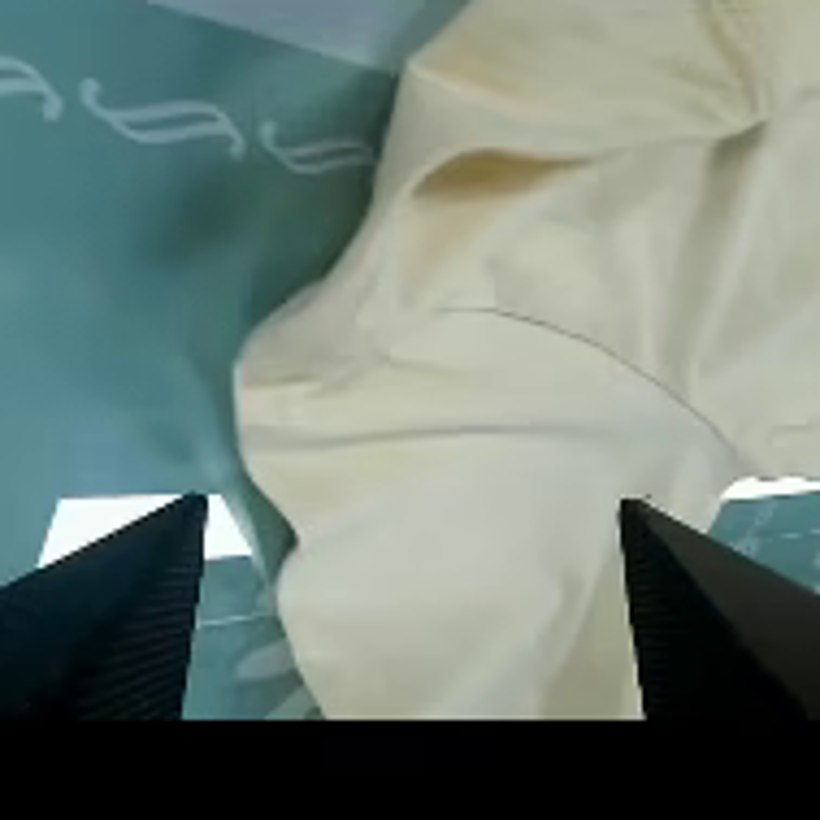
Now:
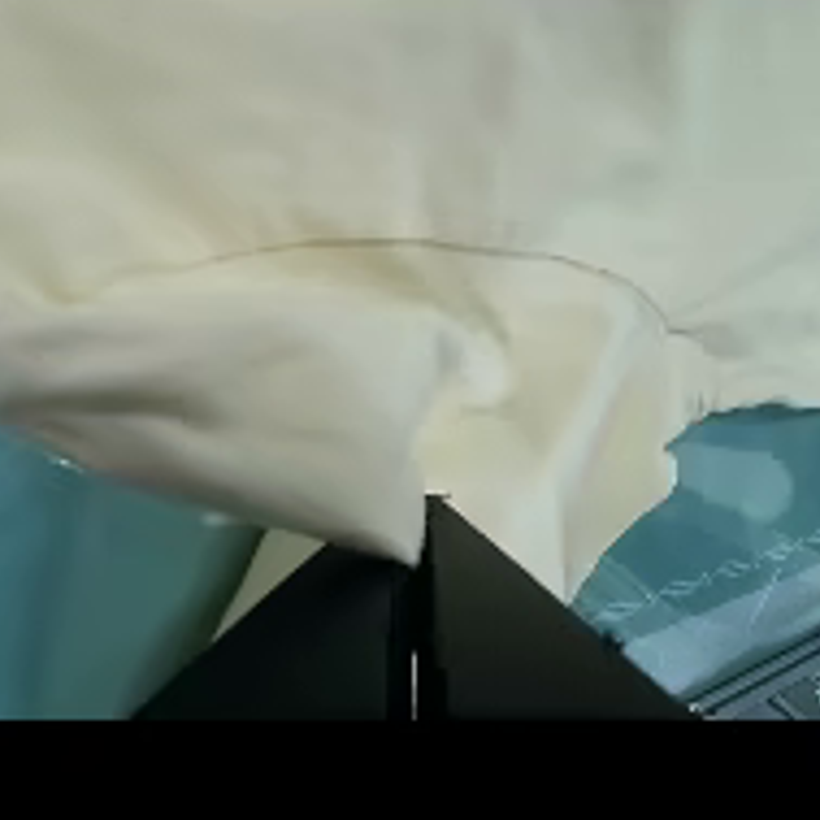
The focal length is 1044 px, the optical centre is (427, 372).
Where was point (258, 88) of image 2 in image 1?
[341, 471]
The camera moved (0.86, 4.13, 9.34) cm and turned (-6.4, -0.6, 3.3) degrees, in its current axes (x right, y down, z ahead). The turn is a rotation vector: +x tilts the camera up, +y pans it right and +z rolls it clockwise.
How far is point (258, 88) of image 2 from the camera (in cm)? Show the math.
Match in image 1: (341, 471)
Lens distortion: small
With the camera's turn undone = (341, 471) rotated by (6.4, 0.6, -3.3) degrees = (355, 359)
Disparity in y = 359 − 88 = 271 px
Pixels from centre = 359 − 372 = -13 px
Depth = (focal length × move down − pixels from centre × move ahead) / disparity = (1044 × 4.13 − (-13) × 9.34) / 271 = (4311.72 − (-121.42)) / 271 = 4433.14 / 271 = 16.4 cm
